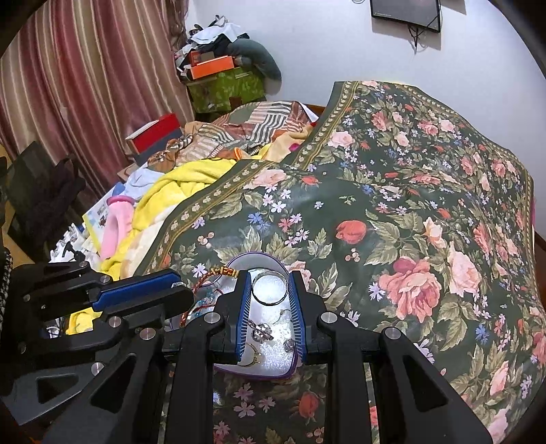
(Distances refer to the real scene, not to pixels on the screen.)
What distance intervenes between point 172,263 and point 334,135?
390mm

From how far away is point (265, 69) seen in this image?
3.970 ft

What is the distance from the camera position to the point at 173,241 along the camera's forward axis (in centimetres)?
22.4

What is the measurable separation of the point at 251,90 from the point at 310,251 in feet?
5.04

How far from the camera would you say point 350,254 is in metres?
0.17

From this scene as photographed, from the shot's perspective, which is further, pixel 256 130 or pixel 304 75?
pixel 304 75

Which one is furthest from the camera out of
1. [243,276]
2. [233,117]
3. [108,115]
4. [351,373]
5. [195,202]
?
[108,115]

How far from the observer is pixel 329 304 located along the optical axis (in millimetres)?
161

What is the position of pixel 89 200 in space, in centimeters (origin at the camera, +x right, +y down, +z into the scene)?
(-135.6, -19.2, 119.5)

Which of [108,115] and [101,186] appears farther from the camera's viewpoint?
[101,186]

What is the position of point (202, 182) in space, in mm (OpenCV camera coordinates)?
(-120, -82, 383)

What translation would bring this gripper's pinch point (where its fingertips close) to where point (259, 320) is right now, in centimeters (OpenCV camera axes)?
(-0.6, 3.1, 1.2)

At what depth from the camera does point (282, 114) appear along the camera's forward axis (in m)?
0.83

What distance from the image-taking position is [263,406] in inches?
4.54

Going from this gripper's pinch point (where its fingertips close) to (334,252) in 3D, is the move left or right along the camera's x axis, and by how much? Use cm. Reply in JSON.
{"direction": "right", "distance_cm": 6.1}

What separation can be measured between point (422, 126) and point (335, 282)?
539 millimetres

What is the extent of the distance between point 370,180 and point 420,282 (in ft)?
0.85

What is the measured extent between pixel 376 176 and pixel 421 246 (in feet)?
0.79

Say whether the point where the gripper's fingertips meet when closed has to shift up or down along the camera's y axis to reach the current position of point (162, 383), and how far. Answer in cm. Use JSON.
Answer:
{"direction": "down", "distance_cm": 2.3}

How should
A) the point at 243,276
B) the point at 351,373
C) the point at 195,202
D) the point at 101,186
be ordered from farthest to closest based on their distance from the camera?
the point at 101,186 > the point at 195,202 > the point at 243,276 > the point at 351,373

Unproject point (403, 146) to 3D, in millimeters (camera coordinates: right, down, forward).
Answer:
(326, -187, 396)

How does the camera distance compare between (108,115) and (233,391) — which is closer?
(233,391)

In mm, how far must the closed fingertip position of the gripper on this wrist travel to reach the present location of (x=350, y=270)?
80

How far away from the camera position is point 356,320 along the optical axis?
0.475ft

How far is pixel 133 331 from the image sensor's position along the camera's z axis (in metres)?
0.08

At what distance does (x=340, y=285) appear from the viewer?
0.538ft
